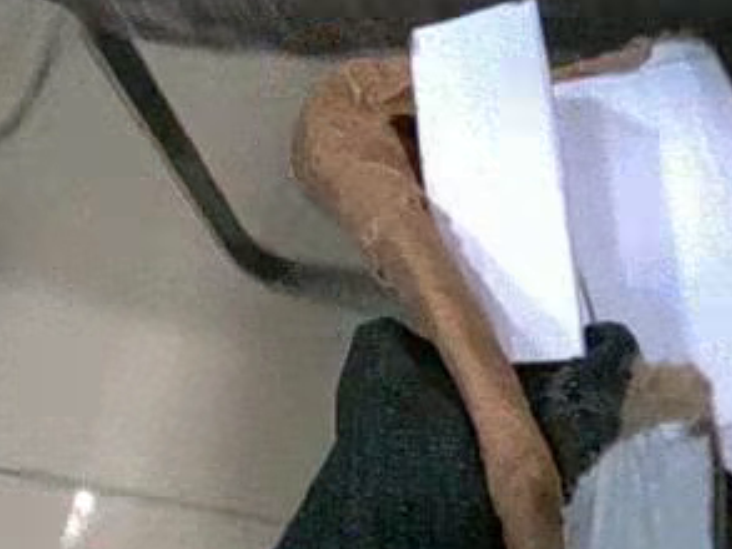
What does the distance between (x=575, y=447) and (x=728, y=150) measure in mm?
70

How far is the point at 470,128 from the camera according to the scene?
0.363 feet

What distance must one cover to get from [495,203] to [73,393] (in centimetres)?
87.7

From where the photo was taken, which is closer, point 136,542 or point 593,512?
point 593,512

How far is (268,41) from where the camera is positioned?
0.499 meters

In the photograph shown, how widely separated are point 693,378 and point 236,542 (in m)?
0.763

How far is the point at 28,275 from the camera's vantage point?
1.008 metres

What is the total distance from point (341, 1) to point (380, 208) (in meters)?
0.367

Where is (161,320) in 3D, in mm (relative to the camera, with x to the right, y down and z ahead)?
(-185, 42, 927)

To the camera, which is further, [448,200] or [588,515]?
[448,200]

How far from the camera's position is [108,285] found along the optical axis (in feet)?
3.170

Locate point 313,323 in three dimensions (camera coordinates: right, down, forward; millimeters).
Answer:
(-44, 42, 867)

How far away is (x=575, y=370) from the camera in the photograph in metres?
0.086

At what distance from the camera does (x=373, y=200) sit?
102 mm

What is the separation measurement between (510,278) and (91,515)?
834 millimetres

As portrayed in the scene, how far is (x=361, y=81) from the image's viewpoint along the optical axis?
116 mm

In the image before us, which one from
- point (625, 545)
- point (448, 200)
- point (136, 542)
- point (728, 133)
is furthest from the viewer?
point (136, 542)

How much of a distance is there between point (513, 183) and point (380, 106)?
18 millimetres

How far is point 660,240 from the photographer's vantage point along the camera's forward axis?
12.1cm

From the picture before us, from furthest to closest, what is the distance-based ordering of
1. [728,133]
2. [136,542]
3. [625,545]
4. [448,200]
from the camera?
[136,542] > [728,133] > [448,200] > [625,545]

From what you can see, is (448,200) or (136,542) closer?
(448,200)

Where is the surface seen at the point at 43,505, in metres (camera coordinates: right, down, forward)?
(-0.279, 0.201, 0.886)

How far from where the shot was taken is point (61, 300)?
0.980m
